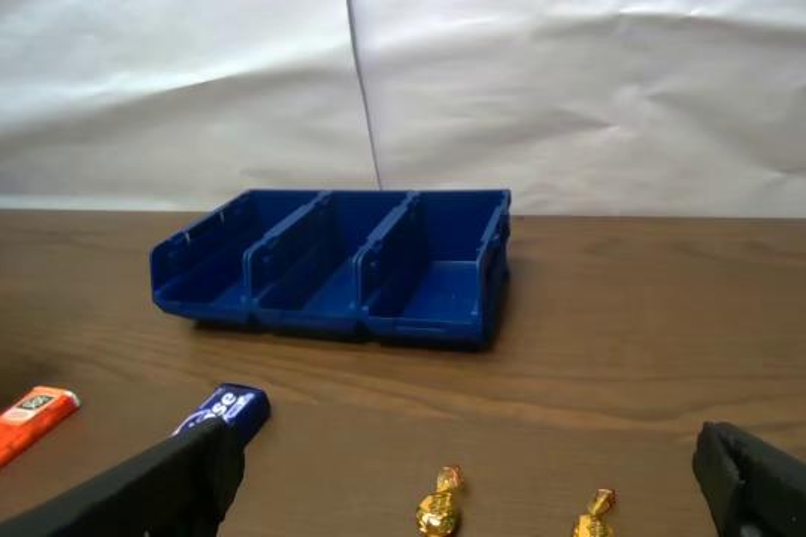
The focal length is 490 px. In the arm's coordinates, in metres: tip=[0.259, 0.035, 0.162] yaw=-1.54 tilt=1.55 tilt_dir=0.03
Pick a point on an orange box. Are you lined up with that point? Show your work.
Orange box: at (47, 404)
Where the gripper would land, going straight down: below the image
Offset right in the image ≈ -0.327 m
Offset up in the image ≈ 0.181 m
Image right, in the arm's axes = (cos(yaw), sin(yaw)) = (cos(-1.54), sin(-1.54)) = (0.031, -1.000)
Image up, in the arm's axes = (-sin(yaw), cos(yaw)) = (1.000, 0.031)
Move = offset right * image right + offset up * image up = -0.327 * (0.031, -1.000) + 0.181 * (1.000, 0.031) = (0.171, 0.333) m
New position = tip + move = (0.259, 0.035) + (0.171, 0.333) = (0.430, 0.368) m
Distance to move = sqrt(0.171^2 + 0.333^2) = 0.374 m
Lined up (within 0.02 m)? 0.374 >= 0.02, so no
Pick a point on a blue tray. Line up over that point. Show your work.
Blue tray: at (342, 263)
Where the gripper would land, going straight down: below the image
Offset right in the image ≈ -0.160 m
Offset up in the image ≈ 0.383 m
Image right, in the arm's axes = (cos(yaw), sin(yaw)) = (cos(-1.54), sin(-1.54)) = (0.031, -1.000)
Image up, in the arm's axes = (-sin(yaw), cos(yaw)) = (1.000, 0.031)
Move = offset right * image right + offset up * image up = -0.160 * (0.031, -1.000) + 0.383 * (1.000, 0.031) = (0.378, 0.172) m
New position = tip + move = (0.259, 0.035) + (0.378, 0.172) = (0.637, 0.207) m
Distance to move = sqrt(0.378^2 + 0.172^2) = 0.415 m
Lined up already (within 0.02 m)? 0.415 >= 0.02, so no
